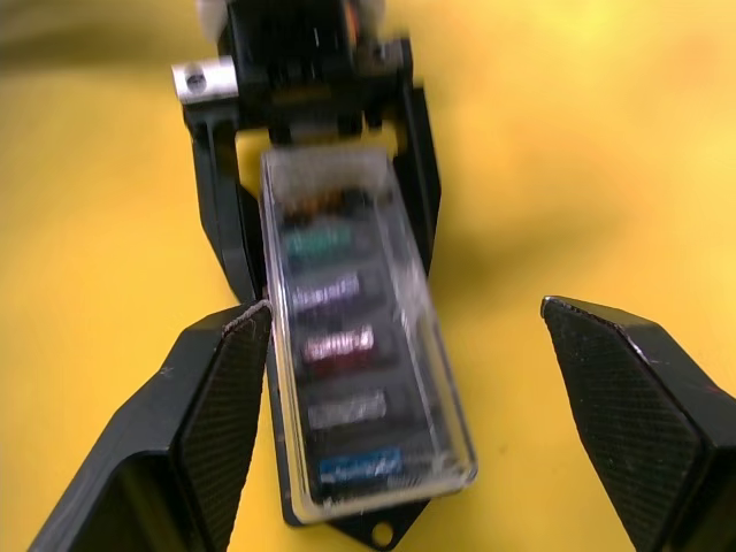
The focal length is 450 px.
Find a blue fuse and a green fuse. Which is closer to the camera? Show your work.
Blue fuse: pixel (384, 462), depth ≈ 10.8 cm
Green fuse: pixel (307, 244), depth ≈ 13.8 cm
Comparison: 10.8 < 13.8
Closer: blue fuse
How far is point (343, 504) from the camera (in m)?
0.10
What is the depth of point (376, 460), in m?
0.11
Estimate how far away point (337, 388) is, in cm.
11.8
